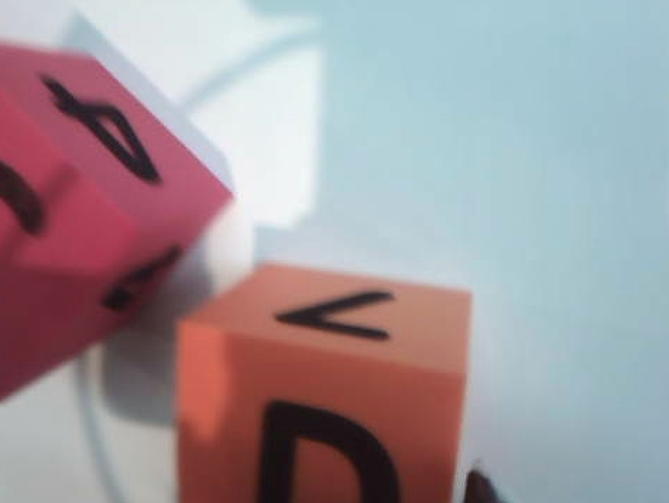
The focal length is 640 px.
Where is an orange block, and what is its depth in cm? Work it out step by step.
Location: (322, 379)
Opposite edges: (179, 420), (460, 420)
Size in the image = 460 - 179 = 281 px
Actual size: about 4.8 cm
Distance = focal length * actual size / size in the image = 640 * 4.8 / 281 = 10.9 cm
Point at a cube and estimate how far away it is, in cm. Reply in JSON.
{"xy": [30, 202], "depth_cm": 11.8}
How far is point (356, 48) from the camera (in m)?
0.144
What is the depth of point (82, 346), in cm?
14.7
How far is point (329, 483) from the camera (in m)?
0.109
